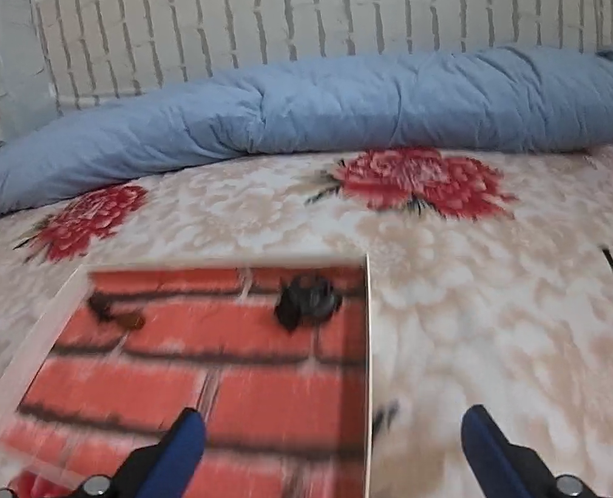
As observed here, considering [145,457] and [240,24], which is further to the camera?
[240,24]

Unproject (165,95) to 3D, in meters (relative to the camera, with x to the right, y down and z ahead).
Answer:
(-0.318, -0.356, 0.759)

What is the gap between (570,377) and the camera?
8.64 inches

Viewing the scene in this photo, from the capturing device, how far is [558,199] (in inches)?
17.85

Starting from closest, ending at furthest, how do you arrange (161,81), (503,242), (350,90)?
(503,242)
(350,90)
(161,81)

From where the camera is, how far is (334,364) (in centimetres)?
27.4

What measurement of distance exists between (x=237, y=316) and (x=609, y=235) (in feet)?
1.521

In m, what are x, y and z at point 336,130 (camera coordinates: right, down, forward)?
(0.049, -0.209, 0.630)

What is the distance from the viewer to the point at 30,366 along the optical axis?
0.934 feet

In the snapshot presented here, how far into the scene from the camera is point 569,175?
0.528 metres

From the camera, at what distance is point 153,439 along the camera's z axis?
23.0cm

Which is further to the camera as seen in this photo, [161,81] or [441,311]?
[161,81]

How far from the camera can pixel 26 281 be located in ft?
1.476

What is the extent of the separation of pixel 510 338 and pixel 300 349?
17.1cm

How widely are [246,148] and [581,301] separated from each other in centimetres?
58.5

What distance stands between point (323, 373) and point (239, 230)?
24.3 centimetres

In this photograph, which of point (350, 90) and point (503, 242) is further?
point (350, 90)

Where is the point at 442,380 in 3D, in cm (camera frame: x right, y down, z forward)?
(9.7, 9.2, 24.3)

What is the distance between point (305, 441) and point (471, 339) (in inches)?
5.87

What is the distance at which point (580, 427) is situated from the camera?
0.604 feet

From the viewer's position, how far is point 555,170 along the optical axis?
54.6 cm

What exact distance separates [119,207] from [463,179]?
571 millimetres

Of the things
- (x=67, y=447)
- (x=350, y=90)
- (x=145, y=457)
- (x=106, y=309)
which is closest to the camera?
(x=145, y=457)
